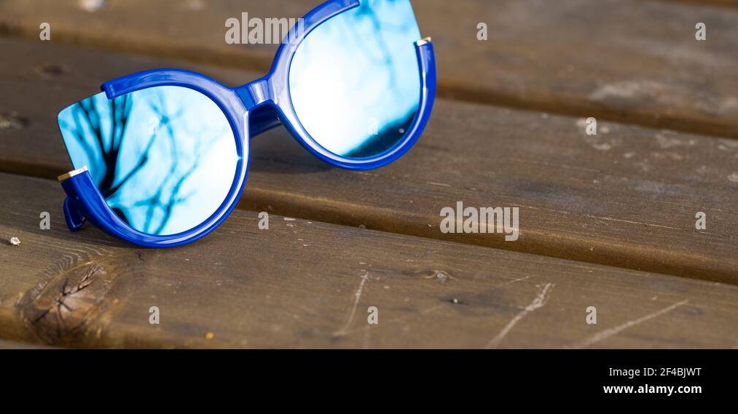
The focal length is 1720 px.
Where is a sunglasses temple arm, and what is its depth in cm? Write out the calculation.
Pixel: (75, 196)
Endpoints: (72, 230), (77, 170)
Apparent size = √((77 − 72)² + (230 − 170)²) = 60 px
Real size ≈ 2.1 cm
Depth = focal length × real size / apparent size = 1720 × 2.1 / 60 = 60.2 cm
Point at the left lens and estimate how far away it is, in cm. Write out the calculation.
Pixel: (154, 156)
Endpoints: (59, 114), (229, 186)
Apparent size = √((229 − 59)² + (186 − 114)²) = 185 px
Real size ≈ 6.6 cm
Depth = focal length × real size / apparent size = 1720 × 6.6 / 185 = 61.4 cm
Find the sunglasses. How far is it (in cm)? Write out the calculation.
Pixel: (210, 125)
Endpoints: (65, 190), (429, 49)
Apparent size = √((429 − 65)² + (190 − 49)²) = 390 px
Real size ≈ 14.3 cm
Depth = focal length × real size / apparent size = 1720 × 14.3 / 390 = 63.1 cm
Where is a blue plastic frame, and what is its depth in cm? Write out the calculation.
Pixel: (245, 124)
Endpoints: (65, 204), (429, 45)
Apparent size = √((429 − 65)² + (204 − 45)²) = 397 px
Real size ≈ 14.7 cm
Depth = focal length × real size / apparent size = 1720 × 14.7 / 397 = 63.7 cm
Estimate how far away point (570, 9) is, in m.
0.773
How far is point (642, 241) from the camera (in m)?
0.629
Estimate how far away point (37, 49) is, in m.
0.741
